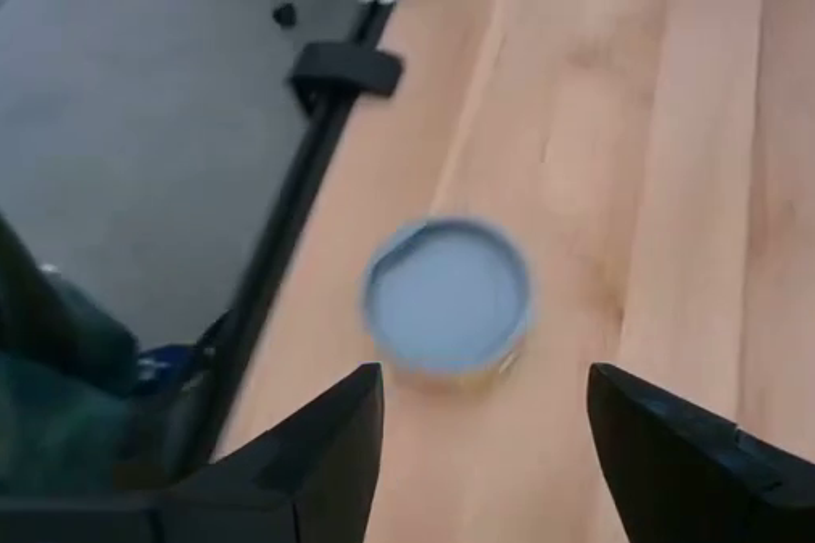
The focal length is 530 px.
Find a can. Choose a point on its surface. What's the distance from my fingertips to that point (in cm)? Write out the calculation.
Where the fingertips would meet: at (495, 382), depth ~ 10.9 cm
Can: at (446, 302), depth ~ 21.7 cm
Forward = object depth - fingertip depth = 21.7 - 10.9 = 10.8 cm
Right of the fingertips ~ -0.9 cm
Down from the fingertips ~ -1.5 cm
Total distance = sqrt(forward**2 + right**2 + down**2) = sqrt(10.8**2 + (-0.9)**2 + (-1.5)**2) = 10.9 cm
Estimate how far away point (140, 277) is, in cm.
112.9
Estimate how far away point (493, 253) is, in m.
0.222
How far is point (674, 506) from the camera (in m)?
0.075
